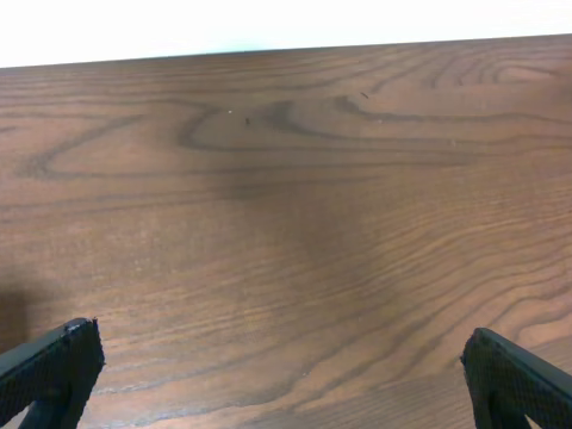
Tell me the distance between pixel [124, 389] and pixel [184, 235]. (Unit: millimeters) 133 millimeters.
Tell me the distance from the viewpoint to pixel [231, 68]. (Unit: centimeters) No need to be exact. 41 centimeters.
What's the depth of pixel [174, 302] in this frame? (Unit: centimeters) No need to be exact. 33 centimeters.
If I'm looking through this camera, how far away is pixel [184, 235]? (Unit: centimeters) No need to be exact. 35 centimeters.
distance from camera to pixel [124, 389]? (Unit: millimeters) 303 millimeters.
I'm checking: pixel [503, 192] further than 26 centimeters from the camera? Yes.
